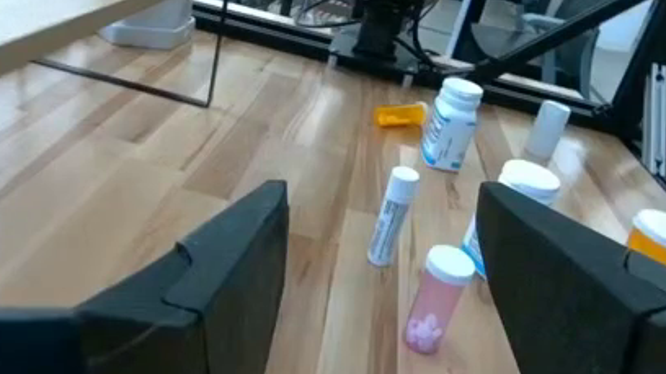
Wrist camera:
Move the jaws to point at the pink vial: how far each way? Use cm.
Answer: right 4.5 and down 12.0
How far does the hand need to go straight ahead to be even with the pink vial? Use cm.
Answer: 14.1
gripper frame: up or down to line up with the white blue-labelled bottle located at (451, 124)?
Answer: down
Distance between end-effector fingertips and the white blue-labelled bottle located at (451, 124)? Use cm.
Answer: 41.0
